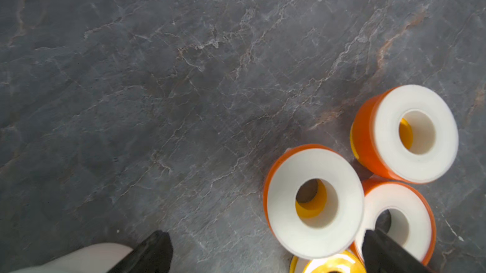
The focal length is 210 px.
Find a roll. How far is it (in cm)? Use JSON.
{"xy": [314, 228], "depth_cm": 14.1}
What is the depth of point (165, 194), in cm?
17.4
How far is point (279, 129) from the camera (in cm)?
19.0
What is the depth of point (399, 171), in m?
0.15
